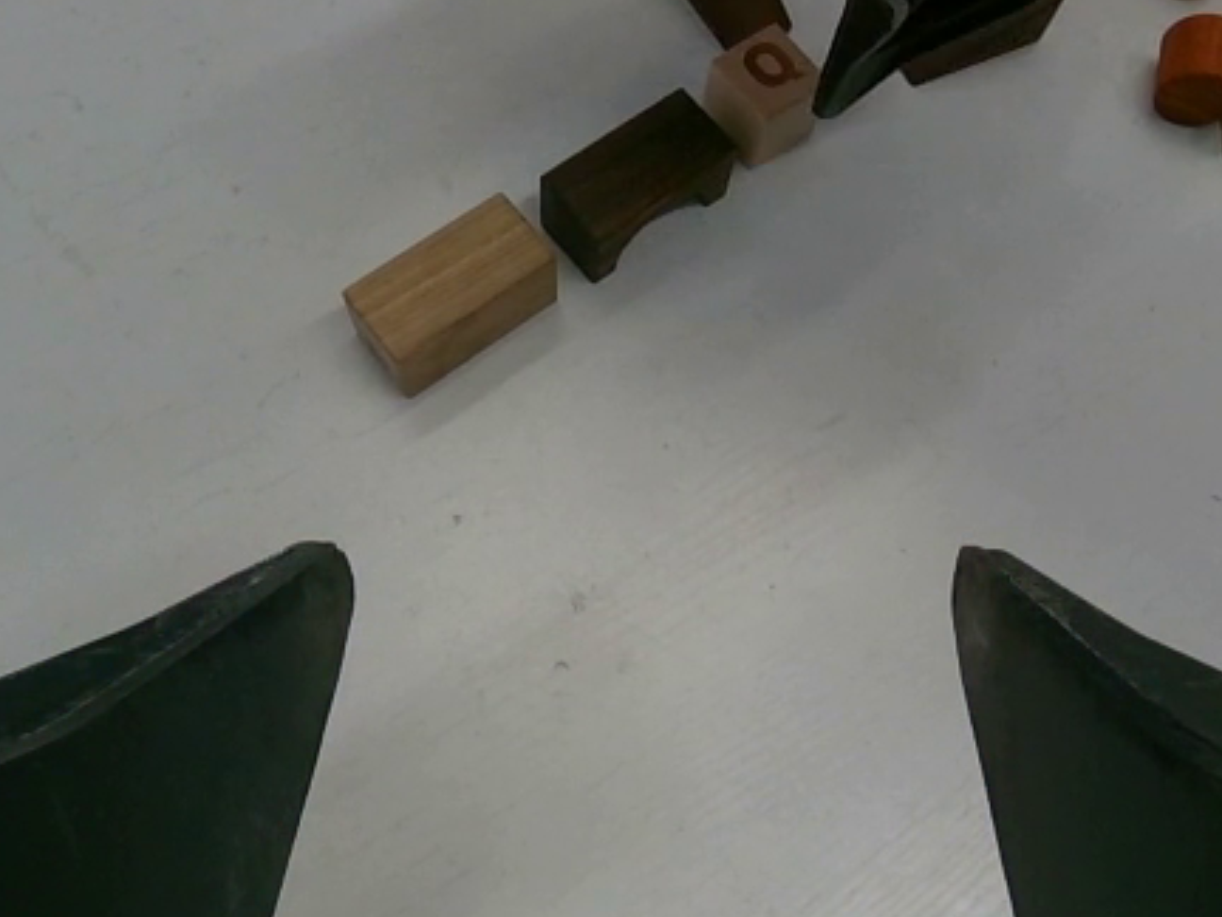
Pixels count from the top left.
Input: With an aperture of 7.9 centimetres, is the gripper wide enough for the tan block near <476, 278>? Return a boolean.
Output: true
Input: In the frame, is the tan block near <476, 278> to the right or to the left of the dark brown block near <666, 159>?
Output: left
